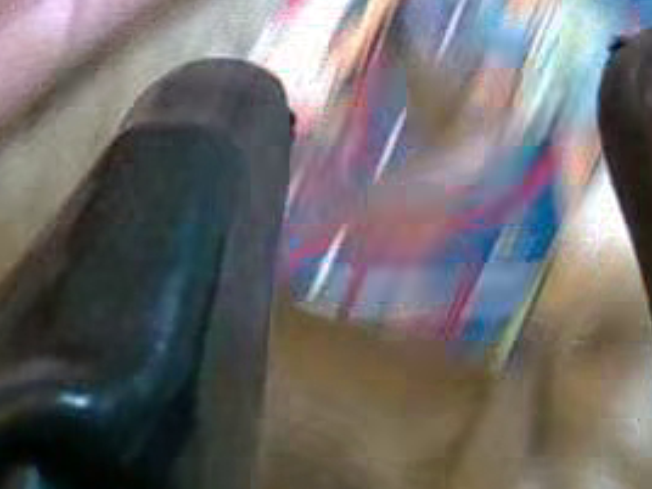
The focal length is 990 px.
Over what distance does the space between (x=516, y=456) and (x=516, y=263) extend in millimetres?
71

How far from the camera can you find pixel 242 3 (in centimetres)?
43.2

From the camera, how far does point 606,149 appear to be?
0.103 meters

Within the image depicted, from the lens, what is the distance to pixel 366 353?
14.88 inches

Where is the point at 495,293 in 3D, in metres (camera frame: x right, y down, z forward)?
(0.061, 0.018, 0.348)

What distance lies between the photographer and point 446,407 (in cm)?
36.6

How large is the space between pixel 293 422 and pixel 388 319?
0.068 meters

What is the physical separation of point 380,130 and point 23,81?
165 millimetres

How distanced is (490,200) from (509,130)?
1.19 inches

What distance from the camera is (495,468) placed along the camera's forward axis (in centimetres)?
36.1

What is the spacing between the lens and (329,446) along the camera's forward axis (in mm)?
396

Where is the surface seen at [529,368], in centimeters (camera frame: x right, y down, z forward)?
(7.4, 4.5, 35.2)

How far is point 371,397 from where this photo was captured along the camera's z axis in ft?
1.245

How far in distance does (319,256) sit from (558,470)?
0.119 meters

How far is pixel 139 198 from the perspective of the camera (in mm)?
67

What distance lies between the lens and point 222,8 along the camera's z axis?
0.434m

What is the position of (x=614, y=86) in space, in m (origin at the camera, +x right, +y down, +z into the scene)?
(0.030, -0.016, 0.096)
